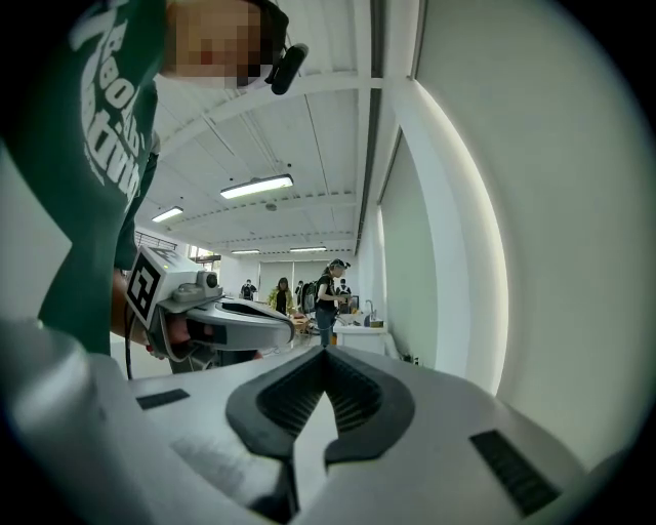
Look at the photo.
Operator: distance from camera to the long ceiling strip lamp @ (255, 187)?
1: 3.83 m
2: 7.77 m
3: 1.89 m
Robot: 3
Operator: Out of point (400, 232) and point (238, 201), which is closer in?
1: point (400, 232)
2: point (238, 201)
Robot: 1
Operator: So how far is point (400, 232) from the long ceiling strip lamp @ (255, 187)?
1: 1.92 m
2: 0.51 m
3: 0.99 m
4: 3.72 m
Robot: 1
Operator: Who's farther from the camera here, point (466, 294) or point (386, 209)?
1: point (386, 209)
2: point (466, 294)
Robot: 1
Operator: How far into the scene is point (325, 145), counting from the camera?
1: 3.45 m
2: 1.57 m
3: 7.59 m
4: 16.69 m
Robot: 2
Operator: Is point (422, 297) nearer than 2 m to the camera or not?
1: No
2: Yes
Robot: 2
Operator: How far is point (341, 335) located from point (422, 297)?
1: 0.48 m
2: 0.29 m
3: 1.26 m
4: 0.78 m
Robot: 4
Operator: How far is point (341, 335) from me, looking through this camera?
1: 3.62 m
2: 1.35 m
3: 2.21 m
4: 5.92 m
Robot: 2
